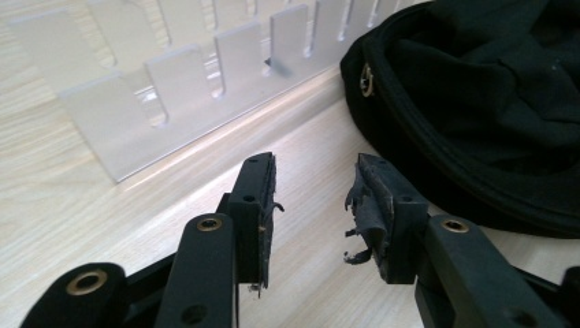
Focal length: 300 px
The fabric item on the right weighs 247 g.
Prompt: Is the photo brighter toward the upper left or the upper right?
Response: Upper left

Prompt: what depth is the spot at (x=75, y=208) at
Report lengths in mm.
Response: about 162 mm

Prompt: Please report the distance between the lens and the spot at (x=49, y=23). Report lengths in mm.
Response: about 155 mm

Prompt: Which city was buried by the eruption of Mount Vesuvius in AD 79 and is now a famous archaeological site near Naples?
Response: The city was Pompeii.

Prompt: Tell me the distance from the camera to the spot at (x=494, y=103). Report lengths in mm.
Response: about 156 mm

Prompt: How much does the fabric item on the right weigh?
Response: 247 g

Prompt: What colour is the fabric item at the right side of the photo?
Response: Black

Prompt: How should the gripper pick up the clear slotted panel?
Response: Gently, by its thin edge

